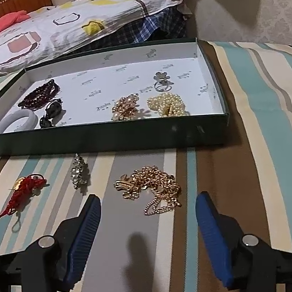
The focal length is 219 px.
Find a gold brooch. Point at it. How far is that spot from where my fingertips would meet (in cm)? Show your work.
Where the fingertips would meet: pixel (148, 205), depth ≈ 12.9 cm
Gold brooch: pixel (125, 108), depth ≈ 23.6 cm
Forward = object depth − fingertip depth = 23.6 − 12.9 = 10.7 cm
Right of the fingertips ≈ -2.4 cm
Down from the fingertips ≈ -7.7 cm
Straight-line distance = √(forward² + right² + down²) = √(10.7² + (-2.4)² + (-7.7)²) = 13.4 cm
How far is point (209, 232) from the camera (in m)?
0.082
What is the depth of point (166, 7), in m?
0.816
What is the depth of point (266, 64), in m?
0.291
